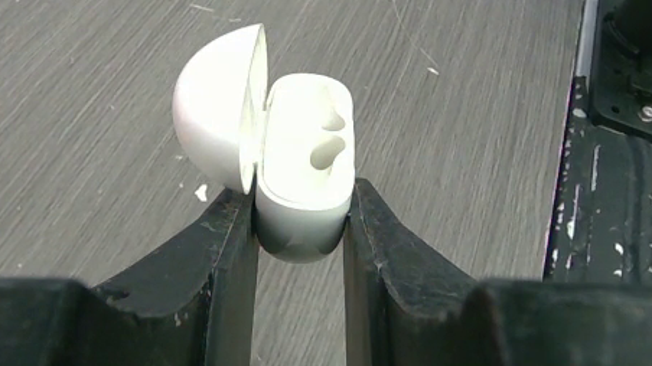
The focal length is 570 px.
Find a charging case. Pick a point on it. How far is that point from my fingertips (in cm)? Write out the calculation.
Where the fingertips would meet: at (296, 187), depth ≈ 14.9 cm
Charging case: at (286, 136), depth ≈ 12.5 cm
Forward = object depth - fingertip depth = 12.5 - 14.9 = -2.4 cm
Right of the fingertips ≈ -0.2 cm
Down from the fingertips ≈ -1.4 cm
Distance = sqrt(forward^2 + right^2 + down^2) = sqrt((-2.4)^2 + (-0.2)^2 + (-1.4)^2) = 2.8 cm
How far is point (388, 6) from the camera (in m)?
0.43
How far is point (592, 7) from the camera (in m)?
0.46
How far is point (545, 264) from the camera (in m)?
0.31
